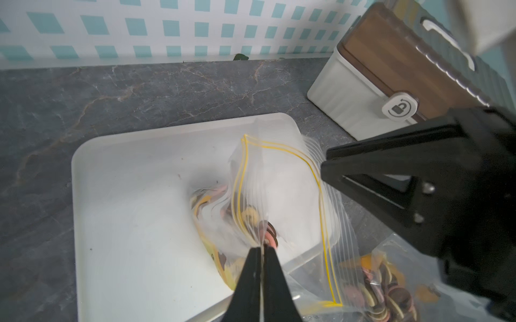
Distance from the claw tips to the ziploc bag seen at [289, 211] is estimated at 0.246m.
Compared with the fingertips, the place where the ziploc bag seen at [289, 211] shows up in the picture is higher.
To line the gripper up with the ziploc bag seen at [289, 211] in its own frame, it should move 0.053m right and 0.147m down.
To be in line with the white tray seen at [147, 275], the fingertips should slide 0.145m left.
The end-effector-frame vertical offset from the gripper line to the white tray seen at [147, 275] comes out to 0.145m down.
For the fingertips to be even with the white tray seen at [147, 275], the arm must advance 0.080m.
